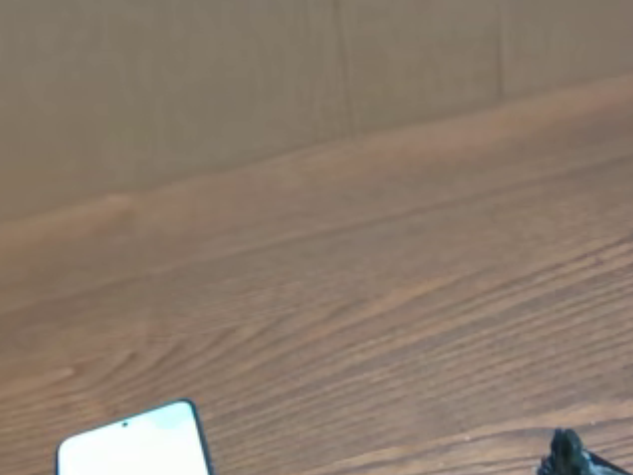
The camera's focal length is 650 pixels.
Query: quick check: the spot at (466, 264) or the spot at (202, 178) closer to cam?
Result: The spot at (466, 264).
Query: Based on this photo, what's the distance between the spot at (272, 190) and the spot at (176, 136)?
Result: 11.5 centimetres.
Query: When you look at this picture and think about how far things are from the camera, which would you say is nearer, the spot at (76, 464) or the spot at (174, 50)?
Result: The spot at (76, 464).
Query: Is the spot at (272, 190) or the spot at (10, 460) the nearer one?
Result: The spot at (10, 460).
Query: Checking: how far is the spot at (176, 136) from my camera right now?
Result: 60.3 centimetres.
